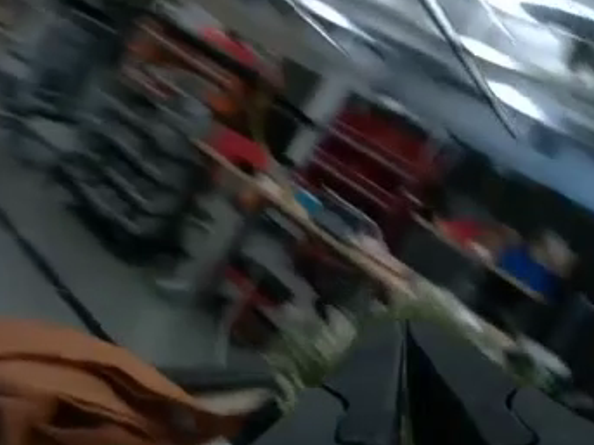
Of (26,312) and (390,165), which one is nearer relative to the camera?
(26,312)

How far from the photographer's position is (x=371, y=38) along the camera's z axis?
4956 mm

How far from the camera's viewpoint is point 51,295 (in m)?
2.85

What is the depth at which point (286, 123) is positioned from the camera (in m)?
3.86

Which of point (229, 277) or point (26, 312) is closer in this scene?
point (26, 312)

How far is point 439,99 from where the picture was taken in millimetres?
4763

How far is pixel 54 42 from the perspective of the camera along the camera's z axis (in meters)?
4.24

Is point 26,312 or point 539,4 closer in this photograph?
point 26,312

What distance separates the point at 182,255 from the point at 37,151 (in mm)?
1258

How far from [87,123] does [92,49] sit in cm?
53.9

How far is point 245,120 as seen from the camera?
3728 mm

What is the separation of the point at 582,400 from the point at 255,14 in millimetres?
5018

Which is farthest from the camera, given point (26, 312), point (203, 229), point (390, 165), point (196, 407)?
point (390, 165)

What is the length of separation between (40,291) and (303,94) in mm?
2948

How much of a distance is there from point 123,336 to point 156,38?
2.08 metres

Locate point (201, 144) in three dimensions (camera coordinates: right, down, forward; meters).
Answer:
(-0.582, -0.482, 3.607)

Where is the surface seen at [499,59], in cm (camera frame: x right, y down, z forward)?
(159.2, -127.6, 430.8)

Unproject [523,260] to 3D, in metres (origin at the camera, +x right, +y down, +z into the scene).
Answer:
(1.851, 0.310, 4.397)

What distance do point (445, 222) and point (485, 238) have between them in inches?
13.98

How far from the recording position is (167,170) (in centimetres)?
375.2

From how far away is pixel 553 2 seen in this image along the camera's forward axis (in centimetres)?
359.0

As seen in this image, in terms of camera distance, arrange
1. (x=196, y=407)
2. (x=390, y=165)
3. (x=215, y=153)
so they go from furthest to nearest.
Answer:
(x=390, y=165) > (x=215, y=153) > (x=196, y=407)

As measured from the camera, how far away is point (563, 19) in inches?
144.34
